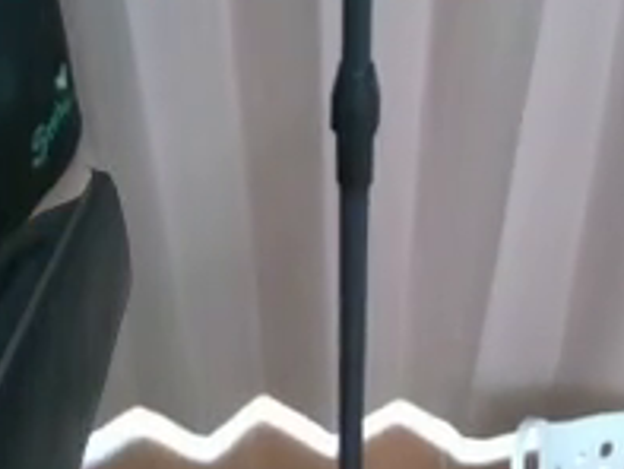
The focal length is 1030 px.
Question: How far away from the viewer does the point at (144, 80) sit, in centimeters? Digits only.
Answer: 113.8

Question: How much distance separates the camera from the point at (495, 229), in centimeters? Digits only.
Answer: 125.9

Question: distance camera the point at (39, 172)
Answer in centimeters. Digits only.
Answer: 89.2

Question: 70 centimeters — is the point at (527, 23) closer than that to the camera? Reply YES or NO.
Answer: NO

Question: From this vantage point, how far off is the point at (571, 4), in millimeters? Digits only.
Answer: 1076

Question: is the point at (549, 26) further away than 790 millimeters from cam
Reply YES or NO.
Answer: YES

